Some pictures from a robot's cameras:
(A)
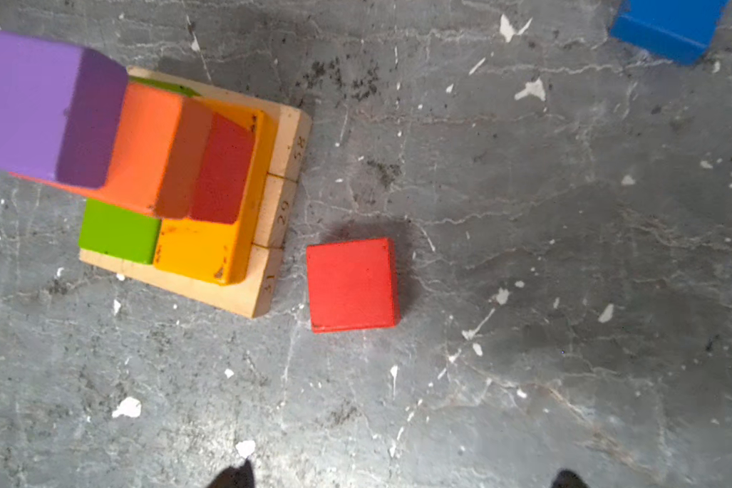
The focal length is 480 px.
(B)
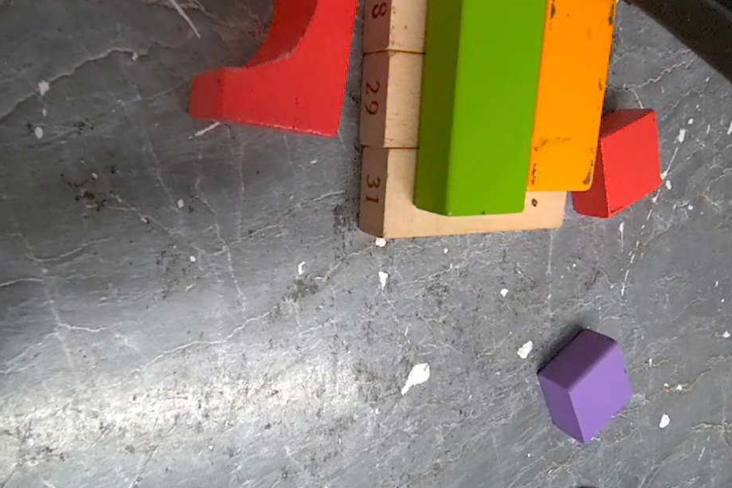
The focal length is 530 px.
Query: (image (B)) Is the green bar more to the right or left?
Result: right
